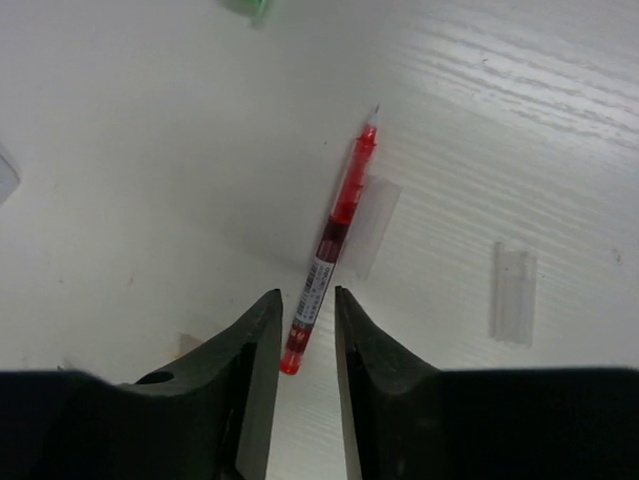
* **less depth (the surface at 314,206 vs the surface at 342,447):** the surface at 314,206
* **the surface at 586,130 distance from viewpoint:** 16 cm
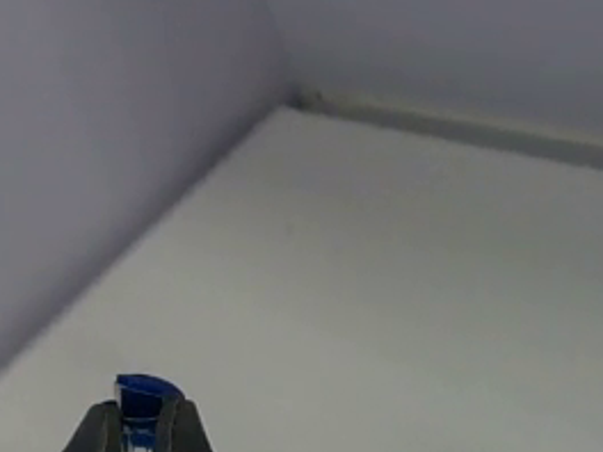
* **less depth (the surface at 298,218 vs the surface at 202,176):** the surface at 298,218
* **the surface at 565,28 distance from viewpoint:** 67 cm
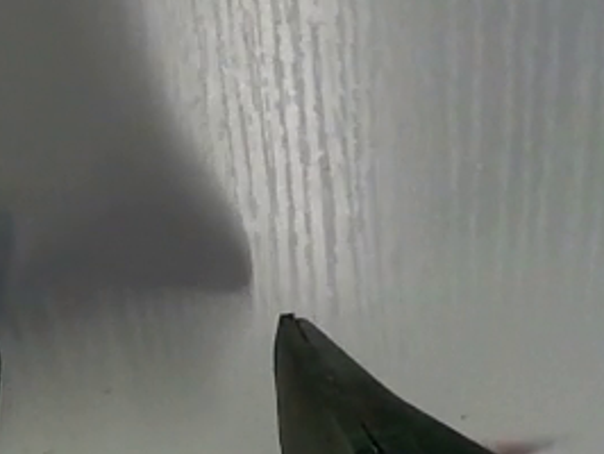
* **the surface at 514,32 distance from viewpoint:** 15 cm
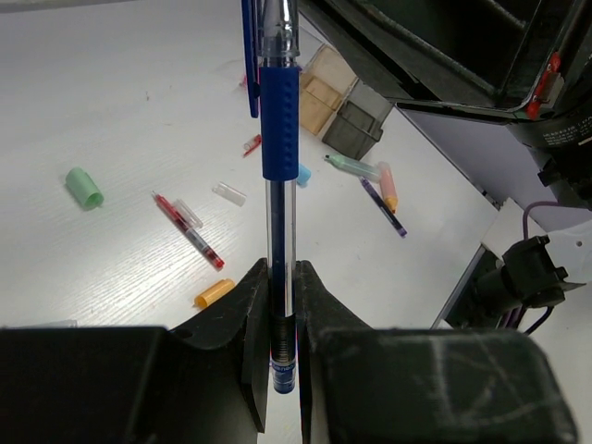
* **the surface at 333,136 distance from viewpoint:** 59 cm
